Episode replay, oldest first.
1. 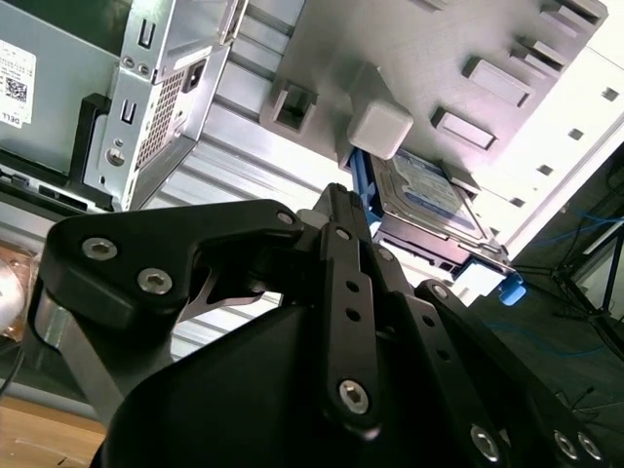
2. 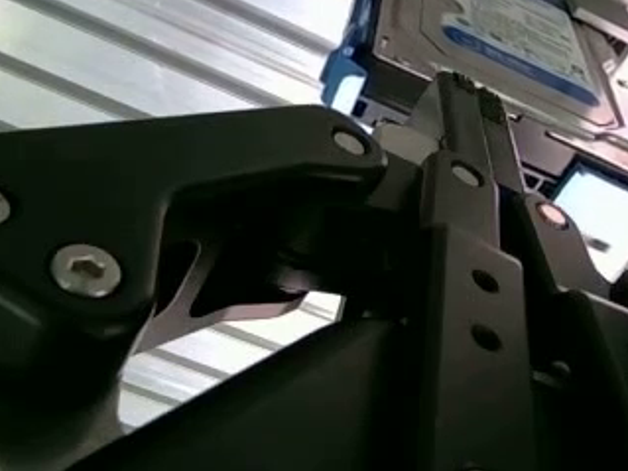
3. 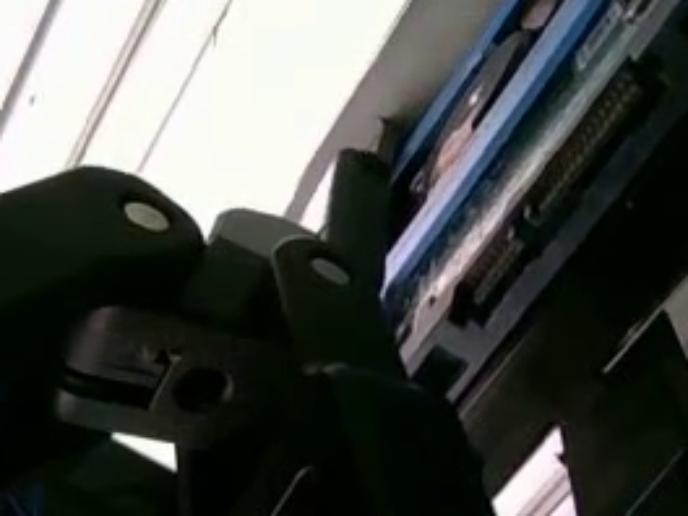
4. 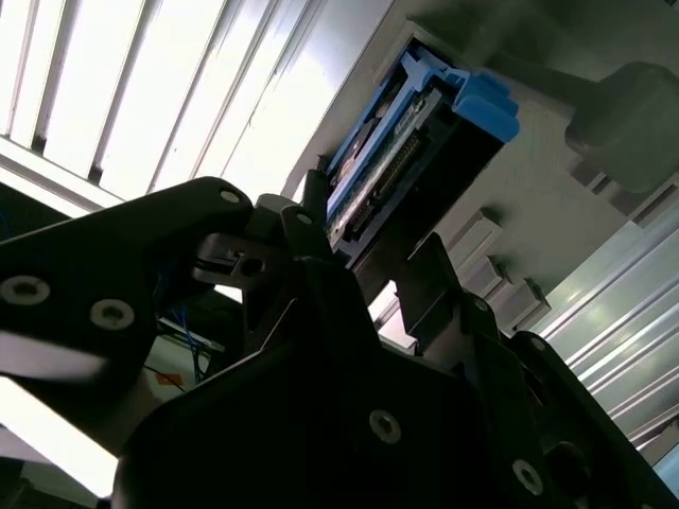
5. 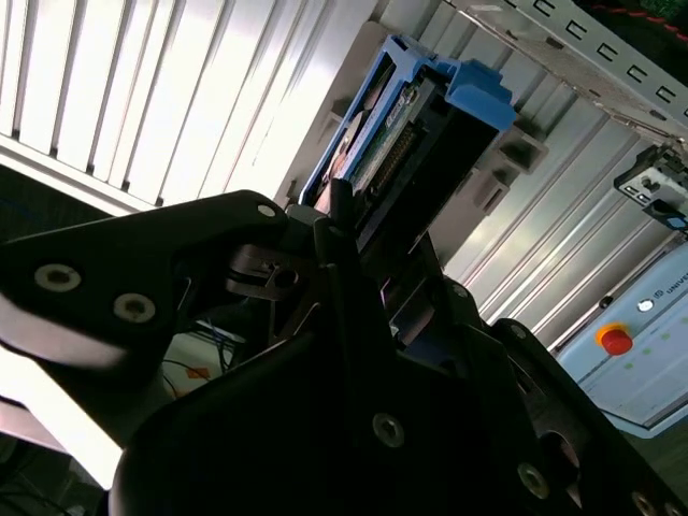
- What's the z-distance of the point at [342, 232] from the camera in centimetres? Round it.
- approx. 12 cm
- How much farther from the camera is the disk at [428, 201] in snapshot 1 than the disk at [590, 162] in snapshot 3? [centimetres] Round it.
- 15 cm
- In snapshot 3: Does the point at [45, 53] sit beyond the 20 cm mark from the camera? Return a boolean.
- true
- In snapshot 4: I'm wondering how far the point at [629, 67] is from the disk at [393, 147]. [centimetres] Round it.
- approx. 7 cm
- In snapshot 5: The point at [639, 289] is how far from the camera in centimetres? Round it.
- approx. 46 cm
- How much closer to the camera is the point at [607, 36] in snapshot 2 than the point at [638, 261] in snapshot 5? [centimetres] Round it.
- 17 cm
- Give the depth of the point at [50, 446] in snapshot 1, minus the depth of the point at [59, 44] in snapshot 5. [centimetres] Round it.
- 46 cm
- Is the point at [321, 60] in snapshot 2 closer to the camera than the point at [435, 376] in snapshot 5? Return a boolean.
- false
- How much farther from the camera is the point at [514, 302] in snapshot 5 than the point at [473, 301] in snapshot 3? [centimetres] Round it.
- 39 cm
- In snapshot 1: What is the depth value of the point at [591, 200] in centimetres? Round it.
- approx. 129 cm
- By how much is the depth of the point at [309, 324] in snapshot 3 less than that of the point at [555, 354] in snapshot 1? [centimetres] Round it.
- 155 cm
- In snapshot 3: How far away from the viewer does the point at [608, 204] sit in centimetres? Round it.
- approx. 12 cm
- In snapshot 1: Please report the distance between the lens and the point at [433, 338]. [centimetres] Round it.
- approx. 9 cm
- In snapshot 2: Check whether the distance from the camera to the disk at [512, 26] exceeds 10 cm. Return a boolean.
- true
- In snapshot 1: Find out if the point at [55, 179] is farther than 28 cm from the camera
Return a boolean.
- false
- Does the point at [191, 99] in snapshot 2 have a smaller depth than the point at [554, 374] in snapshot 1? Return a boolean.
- true
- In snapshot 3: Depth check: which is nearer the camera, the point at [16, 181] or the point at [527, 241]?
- the point at [527, 241]
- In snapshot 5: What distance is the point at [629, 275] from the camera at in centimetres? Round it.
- approx. 49 cm
